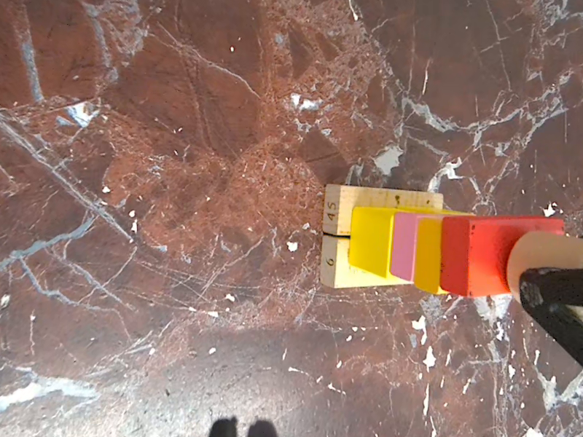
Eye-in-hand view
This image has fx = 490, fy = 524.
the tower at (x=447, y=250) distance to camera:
0.214 metres.
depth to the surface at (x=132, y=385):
0.231 metres.
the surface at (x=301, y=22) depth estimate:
0.254 metres.
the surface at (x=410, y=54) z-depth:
0.295 metres.
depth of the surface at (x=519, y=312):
0.373 metres.
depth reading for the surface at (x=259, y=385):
0.267 metres.
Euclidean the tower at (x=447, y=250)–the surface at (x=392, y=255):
0.033 metres.
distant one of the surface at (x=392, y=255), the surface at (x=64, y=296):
The surface at (x=392, y=255).
